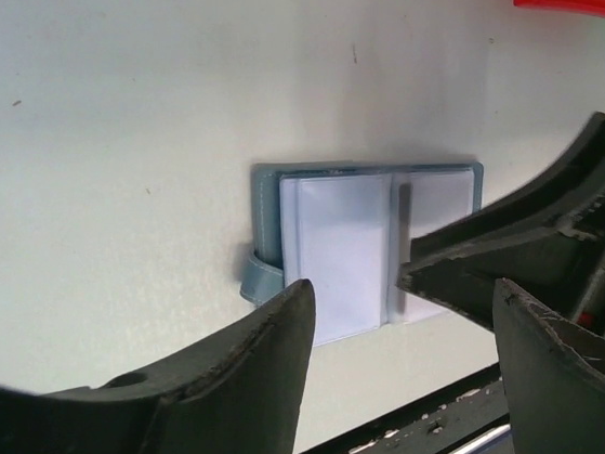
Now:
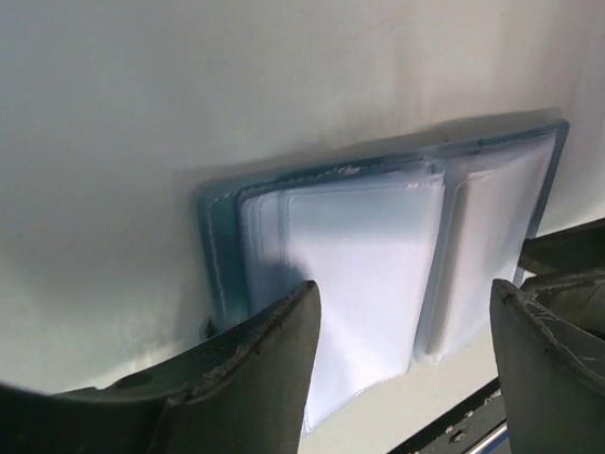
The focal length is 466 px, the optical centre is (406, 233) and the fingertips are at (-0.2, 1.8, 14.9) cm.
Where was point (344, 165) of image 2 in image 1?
[334, 169]
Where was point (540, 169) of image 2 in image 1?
[467, 191]
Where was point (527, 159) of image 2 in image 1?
[451, 180]
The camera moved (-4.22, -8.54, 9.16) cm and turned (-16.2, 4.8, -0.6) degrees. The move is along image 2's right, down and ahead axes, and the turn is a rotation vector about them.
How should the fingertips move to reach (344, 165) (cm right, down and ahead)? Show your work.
Match in image 1: (334, 169)
Lens distortion: small
With the camera's turn undone = (334, 169) rotated by (16.2, -4.8, 0.6) degrees = (287, 22)
Disparity in y = 22 − 165 = -143 px
Pixels from centre = 22 − 233 = -211 px
Depth = (focal length × move down − pixels from centre × move ahead) / disparity = (466 × (-8.54) − (-211) × 9.16) / (-143) = (-3979.64 − (-1932.76)) / (-143) = -2046.88 / (-143) = 14.3 cm
Right of the camera = (x − centre x) × depth / focal length = (344 − 406) × 14.3 / 466 = -1.9 cm
Down from the camera = (y − centre y) × depth / focal length = (165 − 233) × 14.3 / 466 = -2.1 cm
From the fingertips = (right, down, depth) − fingertips = (-1.9, -2.1, 14.3) − (-0.2, 1.8, 14.9) = (-1.7, -3.9, -0.6) cm
Would closing now pinch that exact spot? no
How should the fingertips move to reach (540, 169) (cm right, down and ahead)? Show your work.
Match in image 1: (467, 191)
Lens distortion: small
With the camera's turn undone = (467, 191) rotated by (16.2, -4.8, 0.6) degrees = (431, 52)
Disparity in y = 52 − 169 = -117 px
Pixels from centre = 52 − 233 = -181 px
Depth = (focal length × move down − pixels from centre × move ahead) / disparity = (466 × (-8.54) − (-181) × 9.16) / (-117) = (-3979.64 − (-1657.96)) / (-117) = -2321.68 / (-117) = 19.8 cm
Right of the camera = (x − centre x) × depth / focal length = (540 − 406) × 19.8 / 466 = 5.7 cm
Down from the camera = (y − centre y) × depth / focal length = (169 − 233) × 19.8 / 466 = -2.7 cm
From the fingertips = (right, down, depth) − fingertips = (5.7, -2.7, 19.8) − (-0.2, 1.8, 14.9) = (5.9, -4.5, 4.9) cm
Would closing now pinch that exact spot? no
